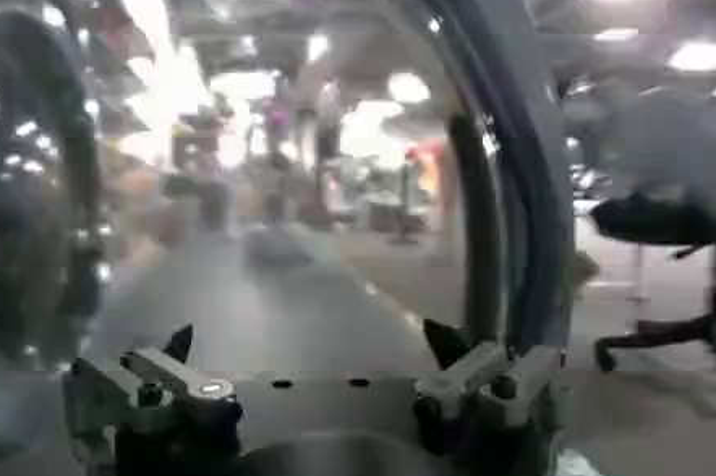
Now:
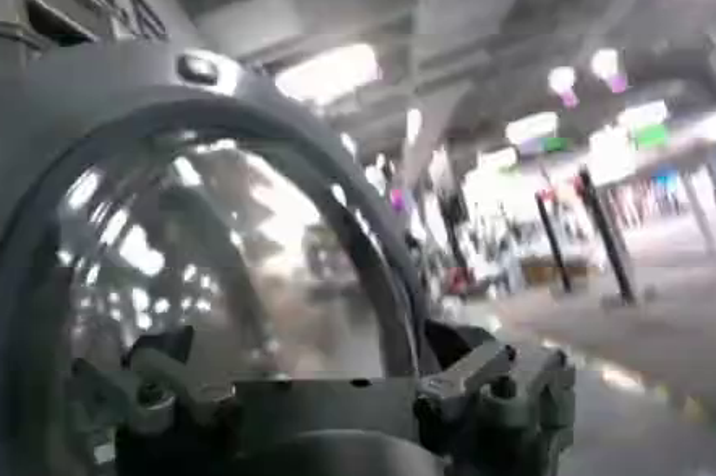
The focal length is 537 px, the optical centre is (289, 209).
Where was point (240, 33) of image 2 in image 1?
out of view
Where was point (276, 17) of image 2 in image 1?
out of view
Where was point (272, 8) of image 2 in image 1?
out of view
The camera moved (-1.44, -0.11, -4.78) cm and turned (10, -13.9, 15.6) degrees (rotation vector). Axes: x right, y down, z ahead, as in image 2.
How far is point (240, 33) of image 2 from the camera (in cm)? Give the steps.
In image 1: out of view, so can't triangulate
Depth: about 552.3 cm
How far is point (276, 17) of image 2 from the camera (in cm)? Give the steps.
In image 1: out of view, so can't triangulate
Depth: about 532.5 cm
